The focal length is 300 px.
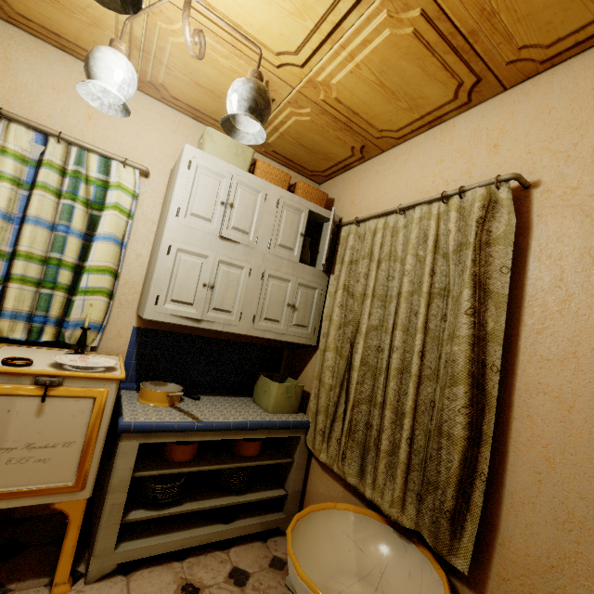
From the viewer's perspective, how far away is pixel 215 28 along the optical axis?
1.55 m

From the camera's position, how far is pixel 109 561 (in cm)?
156

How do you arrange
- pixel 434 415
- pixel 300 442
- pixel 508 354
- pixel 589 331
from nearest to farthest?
pixel 589 331 → pixel 508 354 → pixel 434 415 → pixel 300 442

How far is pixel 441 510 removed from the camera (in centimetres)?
131

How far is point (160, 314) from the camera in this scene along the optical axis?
1.80 metres

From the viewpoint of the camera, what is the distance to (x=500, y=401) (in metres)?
1.31

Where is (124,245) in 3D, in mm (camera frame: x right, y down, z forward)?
(-1192, -357, 2057)

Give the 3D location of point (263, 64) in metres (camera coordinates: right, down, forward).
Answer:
(-0.20, -1.35, 1.72)

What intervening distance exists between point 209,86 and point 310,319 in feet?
5.83

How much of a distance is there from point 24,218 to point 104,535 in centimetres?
182

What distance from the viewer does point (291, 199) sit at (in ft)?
7.48

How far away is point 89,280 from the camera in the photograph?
1.90 meters

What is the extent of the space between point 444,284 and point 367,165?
4.43ft

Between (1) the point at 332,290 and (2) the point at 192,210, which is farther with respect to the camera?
(1) the point at 332,290

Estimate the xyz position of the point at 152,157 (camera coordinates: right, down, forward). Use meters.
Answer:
(-1.07, -1.03, 2.19)

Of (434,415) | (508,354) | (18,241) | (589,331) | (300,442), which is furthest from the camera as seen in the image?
(300,442)

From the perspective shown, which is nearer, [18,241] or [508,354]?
[508,354]

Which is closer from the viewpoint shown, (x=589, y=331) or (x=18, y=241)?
(x=589, y=331)

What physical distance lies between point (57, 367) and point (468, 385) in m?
1.98

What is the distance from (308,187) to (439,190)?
1.07 meters

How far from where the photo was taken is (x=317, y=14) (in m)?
1.39

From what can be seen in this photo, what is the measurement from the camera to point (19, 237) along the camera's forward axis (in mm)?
1753

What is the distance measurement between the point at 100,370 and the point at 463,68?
2.46 meters
